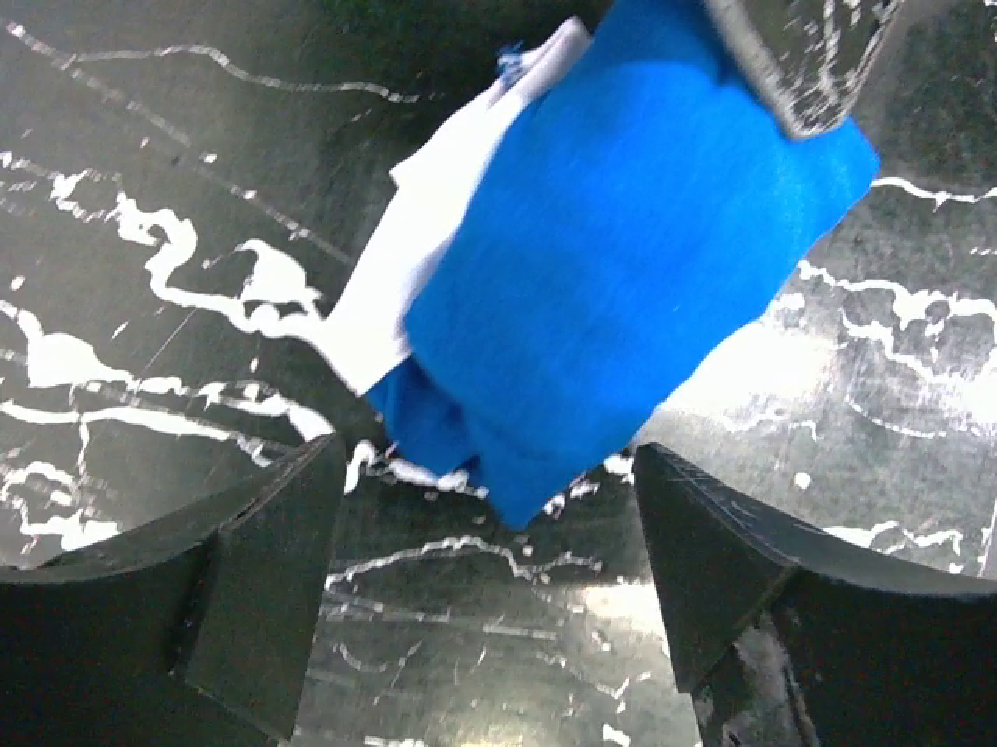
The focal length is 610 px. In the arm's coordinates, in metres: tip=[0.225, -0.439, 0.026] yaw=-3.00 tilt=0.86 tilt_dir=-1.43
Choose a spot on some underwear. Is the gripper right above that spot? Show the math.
Underwear: pixel (623, 263)
Where the gripper would land: (493, 457)
Offset right in the picture ≈ 0.024 m
Offset up in the picture ≈ 0.041 m
Picture right, in the arm's axes = (cos(yaw), sin(yaw)) = (cos(-3.00), sin(-3.00)) = (-0.990, -0.141)
Picture up, in the arm's axes = (-sin(yaw), cos(yaw)) = (0.141, -0.990)
Move = offset right × picture right + offset up × picture up = 0.024 × (-0.990, -0.141) + 0.041 × (0.141, -0.990) = (-0.018, -0.044) m
Target = tip + move = (0.225, -0.439) + (-0.018, -0.044) = (0.207, -0.483) m
Length of the move = √((-0.018)² + (-0.044)²) = 0.048 m
Lined up (within 0.02 m)? 0.048 ≥ 0.02, so no
